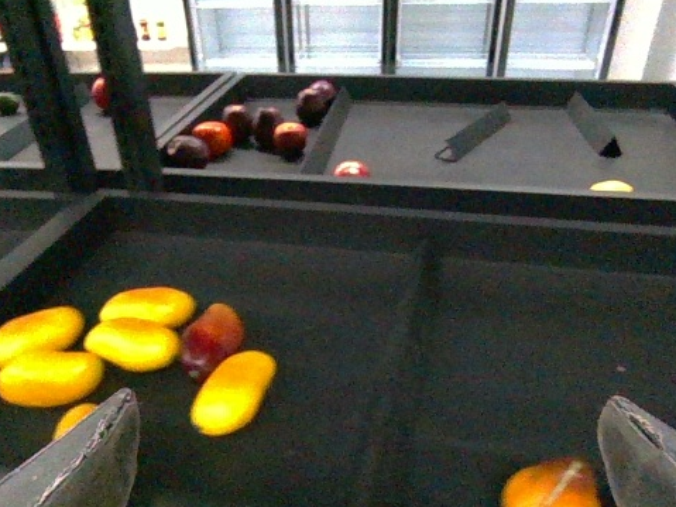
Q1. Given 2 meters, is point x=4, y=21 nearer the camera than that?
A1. Yes

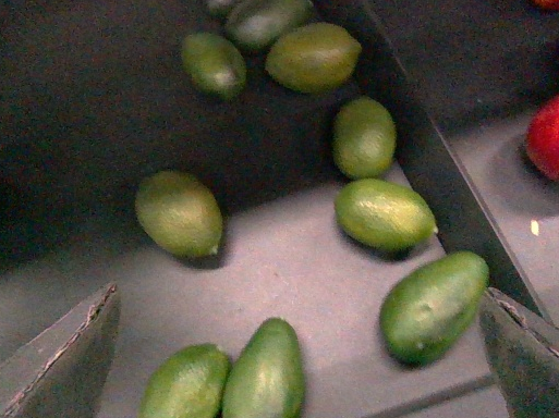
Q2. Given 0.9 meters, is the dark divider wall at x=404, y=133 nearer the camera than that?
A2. Yes

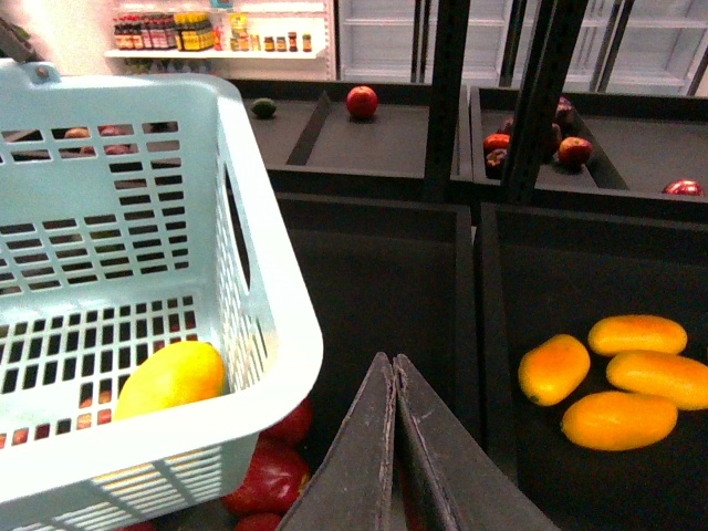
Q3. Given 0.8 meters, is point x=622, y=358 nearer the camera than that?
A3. Yes

